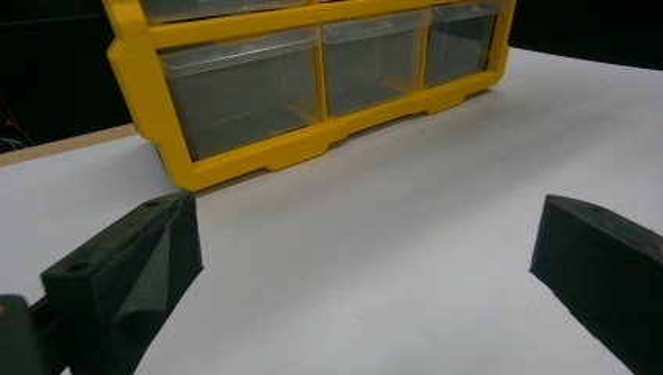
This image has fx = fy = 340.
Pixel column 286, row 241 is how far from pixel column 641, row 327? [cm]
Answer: Straight line: 18.0 centimetres.
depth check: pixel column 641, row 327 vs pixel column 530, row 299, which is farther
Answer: Pixel column 530, row 299 is the more distant one.
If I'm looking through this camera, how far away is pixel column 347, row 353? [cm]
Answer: About 15.5 centimetres.
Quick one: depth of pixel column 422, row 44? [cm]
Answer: It's roughly 33.6 centimetres from the lens.
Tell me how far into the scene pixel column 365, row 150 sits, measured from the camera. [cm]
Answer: I'd estimate 31.9 centimetres.
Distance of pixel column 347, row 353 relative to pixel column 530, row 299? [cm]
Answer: Roughly 9.9 centimetres in a straight line.
